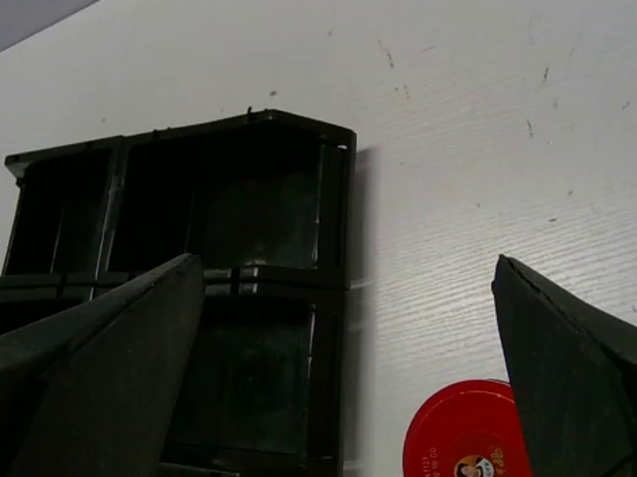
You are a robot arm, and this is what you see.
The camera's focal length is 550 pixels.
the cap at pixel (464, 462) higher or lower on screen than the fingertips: lower
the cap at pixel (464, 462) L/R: right
